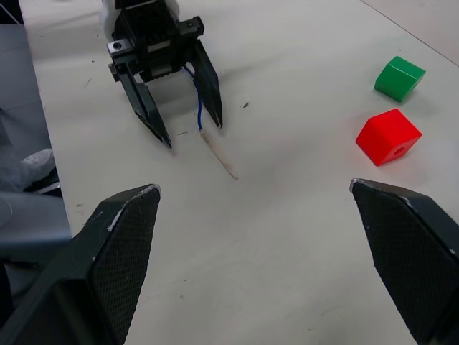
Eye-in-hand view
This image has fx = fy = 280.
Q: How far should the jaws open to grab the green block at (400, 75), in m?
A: It's about 0.031 m across.
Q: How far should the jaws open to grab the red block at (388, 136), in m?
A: It's about 0.040 m across.
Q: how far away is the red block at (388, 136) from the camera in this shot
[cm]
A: It's about 20.5 cm away.
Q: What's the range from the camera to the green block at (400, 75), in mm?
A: Approximately 247 mm.
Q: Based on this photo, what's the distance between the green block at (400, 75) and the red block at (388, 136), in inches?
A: Somewhere around 3.1 in.
